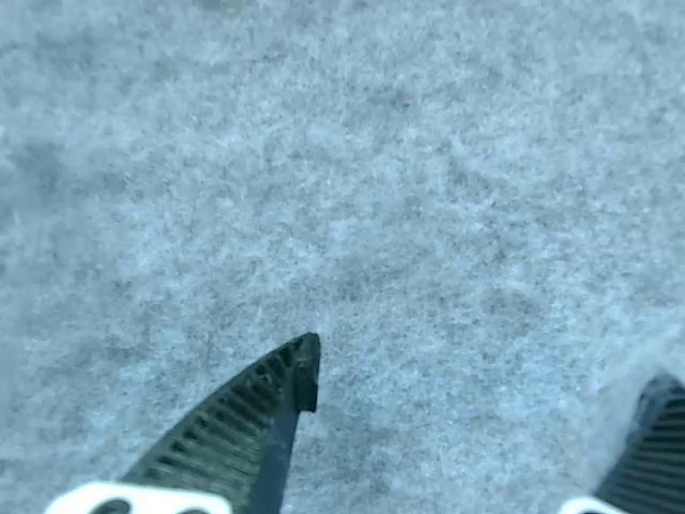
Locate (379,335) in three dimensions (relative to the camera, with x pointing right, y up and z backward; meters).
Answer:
(0.007, -0.022, -0.135)

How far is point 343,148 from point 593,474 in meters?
0.113

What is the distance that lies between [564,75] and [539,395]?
3.70 inches

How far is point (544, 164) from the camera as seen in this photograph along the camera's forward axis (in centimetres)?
14.1

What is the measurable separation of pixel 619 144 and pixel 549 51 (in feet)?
0.114

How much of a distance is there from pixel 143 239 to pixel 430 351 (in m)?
0.088

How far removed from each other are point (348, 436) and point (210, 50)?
12.1 centimetres

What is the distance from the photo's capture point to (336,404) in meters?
0.132

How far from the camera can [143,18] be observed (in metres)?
0.151

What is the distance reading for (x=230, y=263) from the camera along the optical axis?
0.455ft

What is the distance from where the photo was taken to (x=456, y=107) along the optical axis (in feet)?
0.473

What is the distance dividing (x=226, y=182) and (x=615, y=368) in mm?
121

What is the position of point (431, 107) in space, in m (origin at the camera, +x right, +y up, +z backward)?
(0.023, 0.045, -0.144)

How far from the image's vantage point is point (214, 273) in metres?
0.138

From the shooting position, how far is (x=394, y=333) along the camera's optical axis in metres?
0.135

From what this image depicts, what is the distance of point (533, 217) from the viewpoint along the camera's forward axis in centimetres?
13.9

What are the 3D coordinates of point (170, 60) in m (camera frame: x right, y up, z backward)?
(-0.056, 0.060, -0.149)

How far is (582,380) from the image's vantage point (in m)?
0.131
